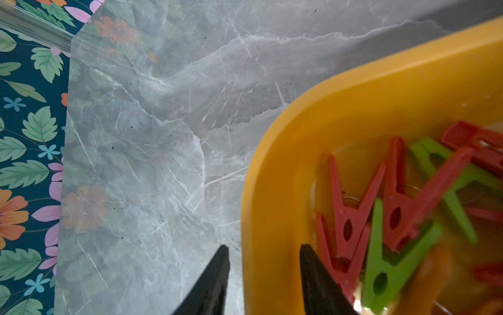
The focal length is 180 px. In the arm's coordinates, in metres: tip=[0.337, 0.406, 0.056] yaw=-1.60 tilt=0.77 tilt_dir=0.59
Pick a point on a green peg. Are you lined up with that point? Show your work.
Green peg: pixel (388, 272)
Going straight down, the gripper lands at: (258, 254)
Error right in the image ≈ 0.060 m
Error up in the image ≈ -0.006 m
Image right, in the arm's axes = (cos(yaw), sin(yaw)) = (cos(-1.60), sin(-1.60)) = (-0.029, -1.000)
Image up, in the arm's axes = (-sin(yaw), cos(yaw)) = (1.000, -0.029)
Move = error right × image right + error up × image up = 0.060 × (-0.029, -1.000) + (-0.006) × (1.000, -0.029) = (-0.008, -0.060) m
Target = tip + move = (0.337, 0.406) + (-0.008, -0.060) = (0.329, 0.346) m
Distance to move = √((-0.008)² + (-0.060)²) = 0.061 m
Lined up (within 0.02 m)? 0.061 ≥ 0.02, so no
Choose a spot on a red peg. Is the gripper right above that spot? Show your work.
Red peg: pixel (407, 211)
Going straight down, the gripper lands at: (258, 254)
Error right in the image ≈ 0.070 m
Error up in the image ≈ 0.023 m
Image right, in the arm's axes = (cos(yaw), sin(yaw)) = (cos(-1.60), sin(-1.60)) = (-0.029, -1.000)
Image up, in the arm's axes = (-sin(yaw), cos(yaw)) = (1.000, -0.029)
Move = error right × image right + error up × image up = 0.070 × (-0.029, -1.000) + 0.023 × (1.000, -0.029) = (0.021, -0.071) m
Target = tip + move = (0.337, 0.406) + (0.021, -0.071) = (0.358, 0.335) m
Distance to move = √(0.021² + (-0.071)²) = 0.074 m
Lined up (within 0.02 m)? 0.074 ≥ 0.02, so no
